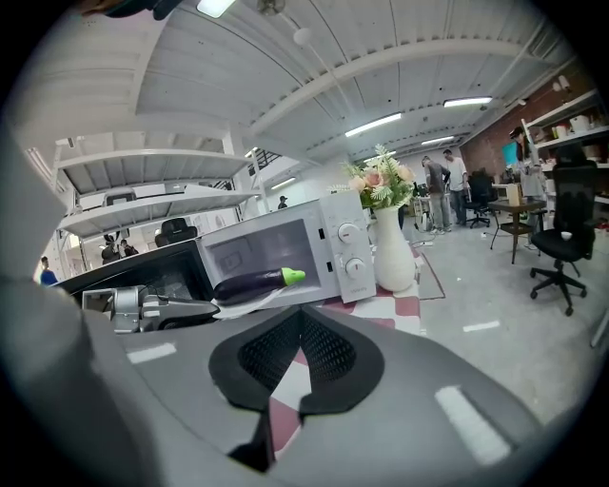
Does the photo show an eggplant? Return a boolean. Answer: True
